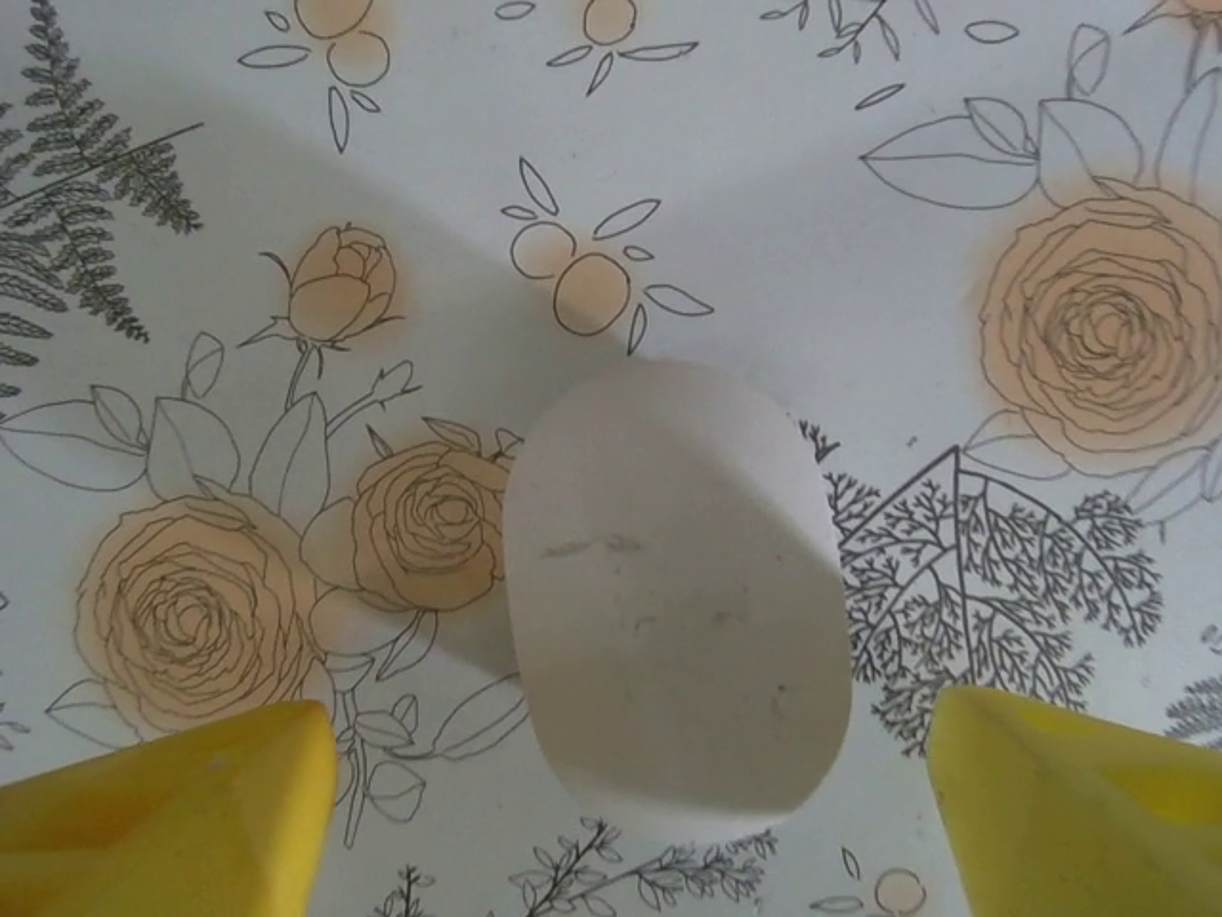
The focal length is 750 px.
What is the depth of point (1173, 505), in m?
0.11
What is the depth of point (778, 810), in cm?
8.9
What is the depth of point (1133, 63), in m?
0.11
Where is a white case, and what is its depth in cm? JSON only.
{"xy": [673, 608], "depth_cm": 8.6}
